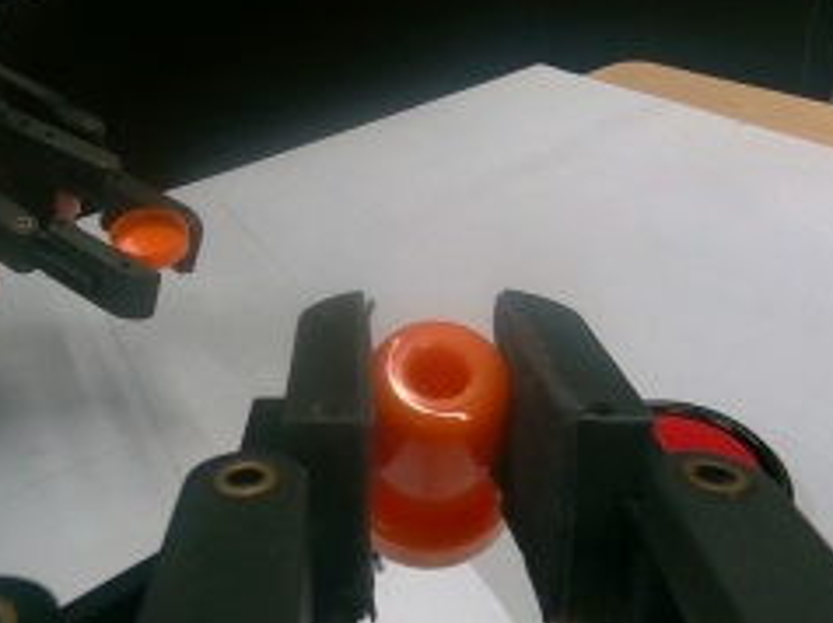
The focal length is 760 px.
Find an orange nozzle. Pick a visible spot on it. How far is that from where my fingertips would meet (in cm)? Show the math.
Where the fingertips would meet: pixel (426, 358), depth ≈ 11.2 cm
Orange nozzle: pixel (148, 232), depth ≈ 26.7 cm
Ahead = object depth - fingertip depth = 26.7 - 11.2 = 15.5 cm
Right of the fingertips ≈ -8.5 cm
Down from the fingertips ≈ -3.5 cm
Total distance = sqrt(ahead^2 + right^2 + down^2) = sqrt(15.5^2 + (-8.5)^2 + (-3.5)^2) = 18.0 cm
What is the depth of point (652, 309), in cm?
32.9
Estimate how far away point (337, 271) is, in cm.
40.0
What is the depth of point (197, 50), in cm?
73.5
